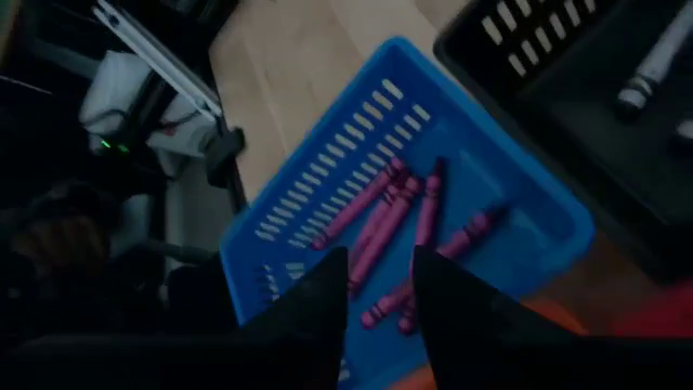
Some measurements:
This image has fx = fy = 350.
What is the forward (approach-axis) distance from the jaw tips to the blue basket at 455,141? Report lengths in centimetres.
Still 8.4 centimetres.

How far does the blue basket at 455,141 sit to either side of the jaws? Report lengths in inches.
Maybe 1.7 inches right.

